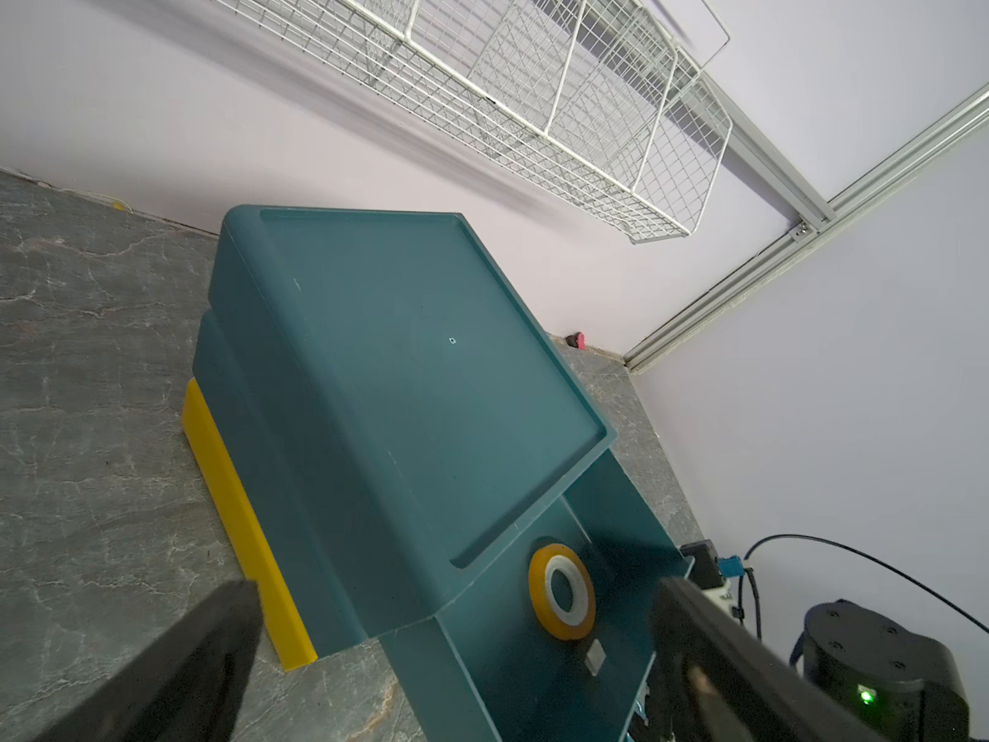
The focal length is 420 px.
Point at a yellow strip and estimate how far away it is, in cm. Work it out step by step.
Pixel: (288, 632)
Opposite edges: (186, 395), (301, 665)
Size in pixels = sqrt((301 - 186)^2 + (665 - 395)^2) = 293 px
True size: about 19.8 cm
Distance from the camera = focal length * true size / size in pixels = 420 * 19.8 / 293 = 28.4 cm
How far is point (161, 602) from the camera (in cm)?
28.8
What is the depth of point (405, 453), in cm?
19.0
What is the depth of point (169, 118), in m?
0.400
